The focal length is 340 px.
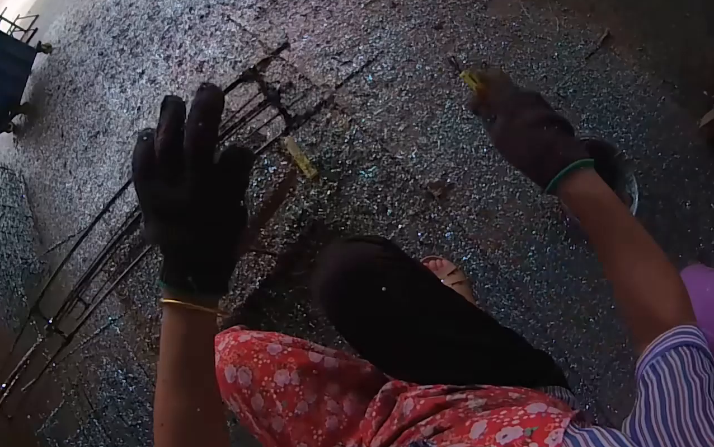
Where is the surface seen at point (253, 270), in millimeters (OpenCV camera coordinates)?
(-262, 117, 834)

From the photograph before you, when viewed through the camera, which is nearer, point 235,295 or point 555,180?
point 555,180

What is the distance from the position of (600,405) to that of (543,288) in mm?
377

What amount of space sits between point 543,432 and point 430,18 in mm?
1030

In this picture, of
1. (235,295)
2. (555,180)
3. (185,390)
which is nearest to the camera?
(185,390)

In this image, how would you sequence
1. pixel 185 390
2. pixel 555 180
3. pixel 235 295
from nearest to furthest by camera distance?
pixel 185 390
pixel 555 180
pixel 235 295

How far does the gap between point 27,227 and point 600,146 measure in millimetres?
2222

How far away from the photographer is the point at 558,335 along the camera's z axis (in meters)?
0.684

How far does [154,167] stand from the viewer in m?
0.234

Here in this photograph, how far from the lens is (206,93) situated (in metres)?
0.230

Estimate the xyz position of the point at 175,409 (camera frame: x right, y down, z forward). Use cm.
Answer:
(-15.2, 15.3, 22.7)

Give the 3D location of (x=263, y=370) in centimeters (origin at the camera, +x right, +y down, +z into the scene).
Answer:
(-12.1, 19.0, 40.7)

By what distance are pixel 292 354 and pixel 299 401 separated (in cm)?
6.5

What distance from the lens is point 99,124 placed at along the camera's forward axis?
111.5 centimetres

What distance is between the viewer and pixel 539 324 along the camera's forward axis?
2.288ft

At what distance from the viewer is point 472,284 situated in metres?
0.744

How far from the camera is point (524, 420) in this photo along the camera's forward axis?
0.659 feet

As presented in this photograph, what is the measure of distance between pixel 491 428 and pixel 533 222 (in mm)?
629

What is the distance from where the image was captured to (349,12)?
36.46 inches

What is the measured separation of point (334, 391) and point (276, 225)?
0.515m

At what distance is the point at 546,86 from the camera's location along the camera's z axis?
0.784m
